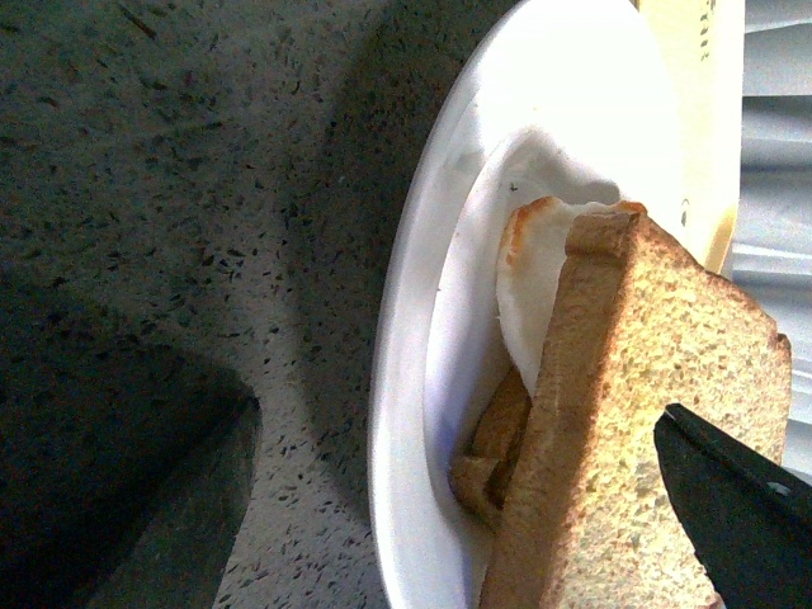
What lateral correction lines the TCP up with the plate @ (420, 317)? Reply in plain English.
To line the gripper up with the plate @ (420, 317), it needs to move 0.6 cm to the left.
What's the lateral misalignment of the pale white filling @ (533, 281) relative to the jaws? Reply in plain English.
The lateral offset of the pale white filling @ (533, 281) from the gripper fingertips is 2.9 cm to the right.
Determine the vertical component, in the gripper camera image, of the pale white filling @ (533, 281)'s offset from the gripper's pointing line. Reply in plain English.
The TCP, moving up or down in the tool frame to center on the pale white filling @ (533, 281), needs to go 0.3 cm up.
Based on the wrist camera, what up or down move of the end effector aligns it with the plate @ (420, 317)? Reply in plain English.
The up/down move of the end effector in its own frame that lines it up with the plate @ (420, 317) is 2.2 cm up.
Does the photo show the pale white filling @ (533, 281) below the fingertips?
No.
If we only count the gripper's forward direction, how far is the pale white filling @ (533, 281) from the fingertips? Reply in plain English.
To be level with the pale white filling @ (533, 281), the gripper must still advance 5.6 cm.
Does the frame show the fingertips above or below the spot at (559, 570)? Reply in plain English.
The fingertips appear above the spot at (559, 570) in the frame.
